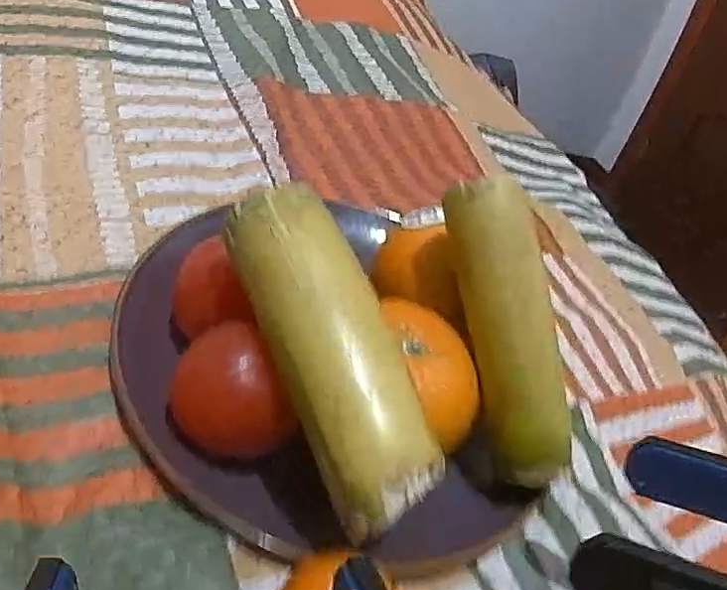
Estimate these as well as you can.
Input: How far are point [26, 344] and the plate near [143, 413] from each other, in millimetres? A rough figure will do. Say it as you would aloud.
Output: sixty-four millimetres
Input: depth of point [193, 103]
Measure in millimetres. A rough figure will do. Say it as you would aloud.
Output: three hundred seventy-two millimetres
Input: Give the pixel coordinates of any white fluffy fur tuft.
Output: not found
